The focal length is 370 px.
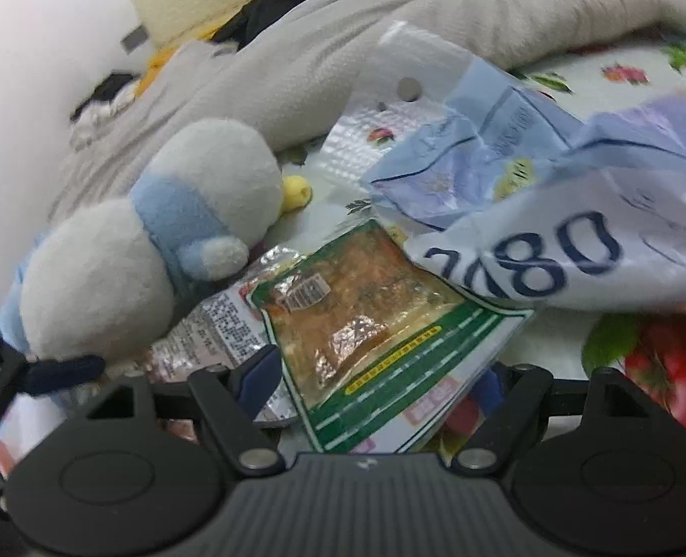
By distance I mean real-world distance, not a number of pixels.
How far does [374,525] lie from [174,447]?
0.037 metres

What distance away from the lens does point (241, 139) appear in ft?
0.861

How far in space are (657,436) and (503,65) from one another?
1.314ft

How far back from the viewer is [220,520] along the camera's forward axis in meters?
0.043

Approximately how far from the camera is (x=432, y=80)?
0.833 ft

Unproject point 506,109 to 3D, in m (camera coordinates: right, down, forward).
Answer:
(0.111, -0.116, 0.219)

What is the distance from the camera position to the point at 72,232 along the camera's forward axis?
214mm

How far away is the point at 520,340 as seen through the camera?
6.54 inches

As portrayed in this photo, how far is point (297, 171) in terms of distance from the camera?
0.343 meters

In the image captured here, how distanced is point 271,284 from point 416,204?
10.1 centimetres

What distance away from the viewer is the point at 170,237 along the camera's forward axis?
9.48 inches

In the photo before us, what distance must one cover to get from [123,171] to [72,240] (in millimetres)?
244

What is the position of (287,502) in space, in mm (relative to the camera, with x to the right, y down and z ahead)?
(-9, 33, 48)

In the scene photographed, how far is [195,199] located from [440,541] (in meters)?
0.252

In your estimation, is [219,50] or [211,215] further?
[219,50]

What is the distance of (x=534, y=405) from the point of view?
0.072 m

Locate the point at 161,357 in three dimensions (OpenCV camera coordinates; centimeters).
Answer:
(-10.8, 4.7, 20.0)

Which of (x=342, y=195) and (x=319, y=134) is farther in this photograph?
(x=319, y=134)

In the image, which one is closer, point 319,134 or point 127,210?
point 127,210

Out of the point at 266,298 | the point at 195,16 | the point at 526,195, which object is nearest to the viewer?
the point at 526,195

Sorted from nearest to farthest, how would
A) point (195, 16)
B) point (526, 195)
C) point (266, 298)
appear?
point (526, 195), point (266, 298), point (195, 16)

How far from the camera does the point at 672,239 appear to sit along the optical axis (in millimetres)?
100

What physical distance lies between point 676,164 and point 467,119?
0.171 metres
